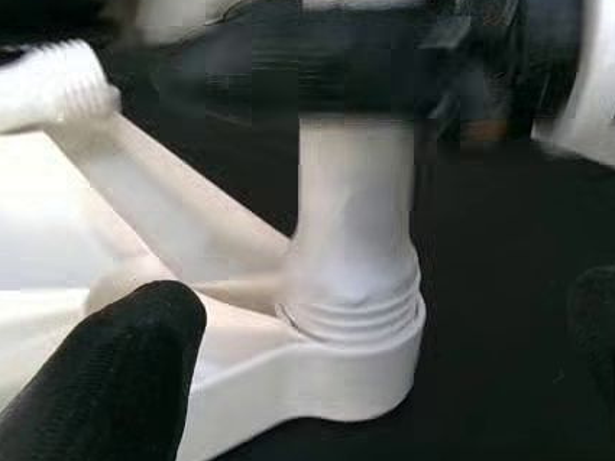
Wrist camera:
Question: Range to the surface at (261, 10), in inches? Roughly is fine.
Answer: About 6 in.

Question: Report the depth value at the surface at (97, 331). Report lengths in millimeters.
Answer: About 78 mm.

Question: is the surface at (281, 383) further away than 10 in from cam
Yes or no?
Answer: No.

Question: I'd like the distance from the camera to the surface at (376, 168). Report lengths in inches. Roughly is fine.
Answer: About 7 in.

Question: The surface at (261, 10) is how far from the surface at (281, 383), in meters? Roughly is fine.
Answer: About 0.13 m.

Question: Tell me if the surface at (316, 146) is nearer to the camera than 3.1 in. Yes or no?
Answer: No.

